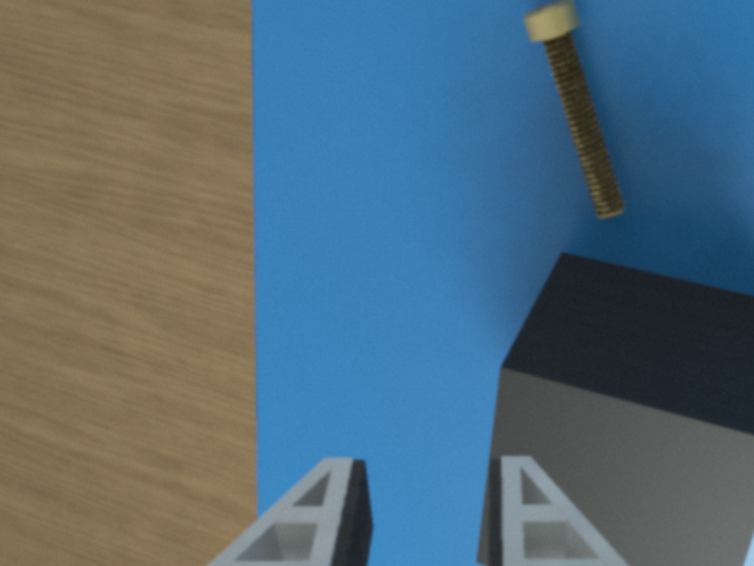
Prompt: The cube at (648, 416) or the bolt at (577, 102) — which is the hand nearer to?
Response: The cube

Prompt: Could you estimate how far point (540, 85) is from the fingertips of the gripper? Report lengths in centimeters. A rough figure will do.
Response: 11 cm

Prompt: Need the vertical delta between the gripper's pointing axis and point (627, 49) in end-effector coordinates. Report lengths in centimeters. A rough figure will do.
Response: Up by 3 cm

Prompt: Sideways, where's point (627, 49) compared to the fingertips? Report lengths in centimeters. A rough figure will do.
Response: Right by 4 cm

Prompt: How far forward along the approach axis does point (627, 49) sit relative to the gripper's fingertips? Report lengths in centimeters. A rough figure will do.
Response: 10 cm

